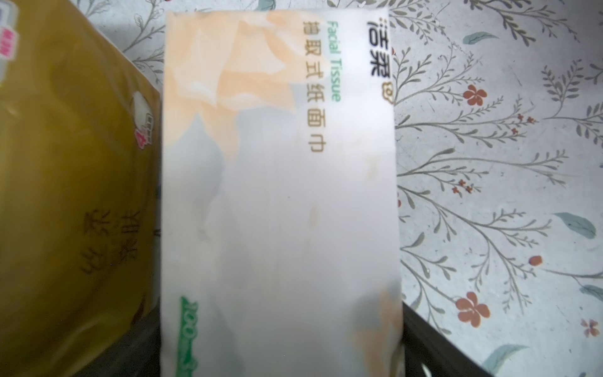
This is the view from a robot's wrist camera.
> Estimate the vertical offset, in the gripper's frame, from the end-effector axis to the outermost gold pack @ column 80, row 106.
7.8 cm up
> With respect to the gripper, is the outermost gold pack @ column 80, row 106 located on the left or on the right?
left
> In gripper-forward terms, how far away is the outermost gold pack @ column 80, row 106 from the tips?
around 1.5 cm
